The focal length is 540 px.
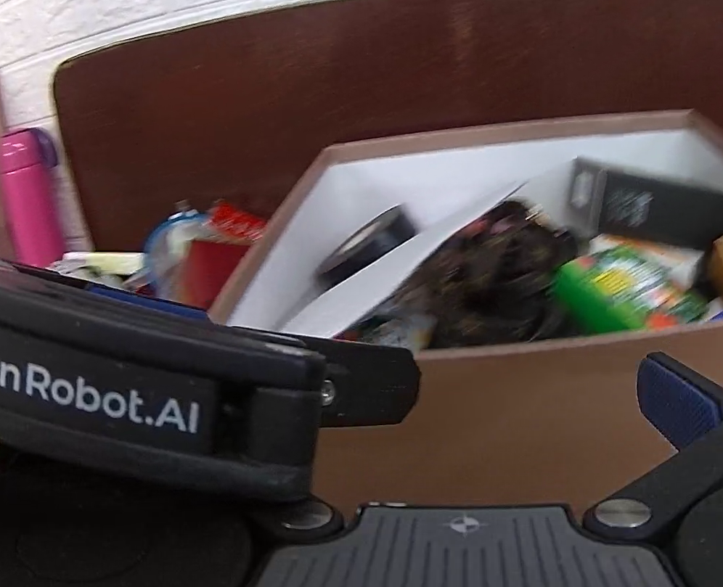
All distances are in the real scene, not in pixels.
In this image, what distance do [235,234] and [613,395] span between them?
37.1 centimetres

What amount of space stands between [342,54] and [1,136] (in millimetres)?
471

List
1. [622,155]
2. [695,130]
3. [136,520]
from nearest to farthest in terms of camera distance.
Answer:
1. [136,520]
2. [695,130]
3. [622,155]

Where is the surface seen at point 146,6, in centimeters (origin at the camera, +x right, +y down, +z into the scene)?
(-22.7, -27.2, 45.6)

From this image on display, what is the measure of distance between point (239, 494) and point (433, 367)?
13.1 centimetres

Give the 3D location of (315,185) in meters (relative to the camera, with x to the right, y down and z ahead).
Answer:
(-0.035, -0.080, 0.400)

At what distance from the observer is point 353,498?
0.253 metres

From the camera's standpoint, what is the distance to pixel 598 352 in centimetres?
17.7

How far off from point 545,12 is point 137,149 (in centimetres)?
41.2

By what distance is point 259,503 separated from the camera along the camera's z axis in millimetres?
72

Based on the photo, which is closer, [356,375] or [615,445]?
[356,375]

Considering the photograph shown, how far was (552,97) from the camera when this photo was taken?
39.0 cm

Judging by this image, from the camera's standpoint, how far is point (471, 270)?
27.1 centimetres

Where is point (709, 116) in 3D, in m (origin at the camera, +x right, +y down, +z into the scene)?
(0.280, -0.141, 0.357)

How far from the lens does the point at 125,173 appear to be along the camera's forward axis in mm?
534

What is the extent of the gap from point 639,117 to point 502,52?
0.398 ft

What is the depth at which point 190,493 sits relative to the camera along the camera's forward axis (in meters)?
0.069

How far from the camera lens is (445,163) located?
42.1 cm

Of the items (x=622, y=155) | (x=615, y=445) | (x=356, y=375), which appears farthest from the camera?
(x=622, y=155)

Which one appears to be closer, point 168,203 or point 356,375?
point 356,375

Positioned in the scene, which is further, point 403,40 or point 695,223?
point 403,40

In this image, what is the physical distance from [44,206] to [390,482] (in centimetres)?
53.5

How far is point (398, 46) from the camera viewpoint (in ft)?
1.321
